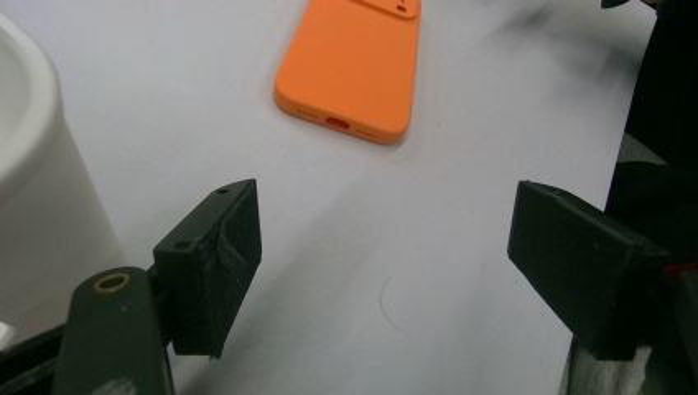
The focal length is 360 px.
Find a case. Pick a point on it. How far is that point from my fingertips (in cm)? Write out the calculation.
Where the fingertips would meet: pixel (381, 218), depth ≈ 11.2 cm
Case: pixel (351, 68), depth ≈ 20.0 cm
Forward = object depth - fingertip depth = 20.0 - 11.2 = 8.8 cm
Right of the fingertips ≈ -0.8 cm
Down from the fingertips ≈ -7.9 cm
Straight-line distance = sqrt(forward^2 + right^2 + down^2) = sqrt(8.8^2 + (-0.8)^2 + (-7.9)^2) = 11.9 cm
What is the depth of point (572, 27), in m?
0.337
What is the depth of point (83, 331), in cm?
5.0
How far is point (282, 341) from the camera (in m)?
0.128
